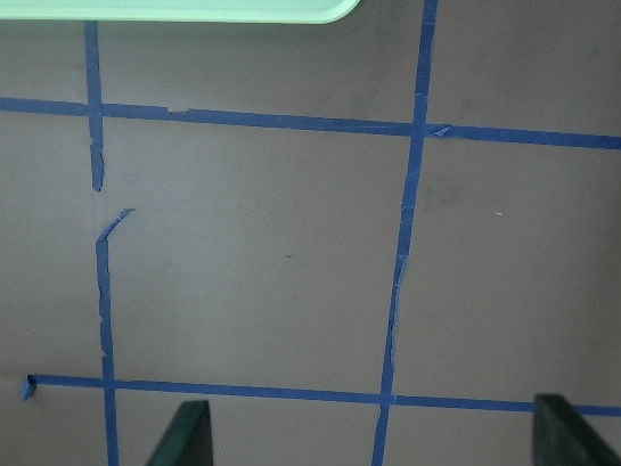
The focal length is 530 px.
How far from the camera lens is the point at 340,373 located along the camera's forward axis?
461mm

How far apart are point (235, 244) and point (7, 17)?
226mm

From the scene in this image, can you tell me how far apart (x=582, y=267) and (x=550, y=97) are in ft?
0.465

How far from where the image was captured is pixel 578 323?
0.440 m

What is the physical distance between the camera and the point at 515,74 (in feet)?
1.246

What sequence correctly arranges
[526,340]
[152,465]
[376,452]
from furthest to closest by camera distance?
[376,452]
[526,340]
[152,465]

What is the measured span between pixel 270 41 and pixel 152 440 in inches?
14.23

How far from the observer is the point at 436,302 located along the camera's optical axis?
0.438 metres

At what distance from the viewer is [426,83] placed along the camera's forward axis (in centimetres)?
38.4

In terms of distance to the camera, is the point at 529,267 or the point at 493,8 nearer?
the point at 493,8

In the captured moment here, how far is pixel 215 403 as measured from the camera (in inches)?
18.65

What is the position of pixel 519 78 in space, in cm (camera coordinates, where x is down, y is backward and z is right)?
(-11.4, -38.0, 15.3)

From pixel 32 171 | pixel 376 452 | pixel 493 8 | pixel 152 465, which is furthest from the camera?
pixel 376 452

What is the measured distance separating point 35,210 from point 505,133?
0.369m

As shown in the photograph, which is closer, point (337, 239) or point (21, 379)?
point (337, 239)

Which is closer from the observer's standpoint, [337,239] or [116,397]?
[337,239]

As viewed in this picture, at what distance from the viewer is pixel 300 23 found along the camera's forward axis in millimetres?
373

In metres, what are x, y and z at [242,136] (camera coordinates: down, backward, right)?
(-0.073, -0.400, -0.052)

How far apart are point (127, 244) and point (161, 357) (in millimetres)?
104

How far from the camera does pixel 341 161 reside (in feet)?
1.324

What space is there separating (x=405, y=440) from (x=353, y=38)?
13.71 inches

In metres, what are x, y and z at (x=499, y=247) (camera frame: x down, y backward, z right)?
(0.012, -0.421, 0.152)

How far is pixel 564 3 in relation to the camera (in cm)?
36.4
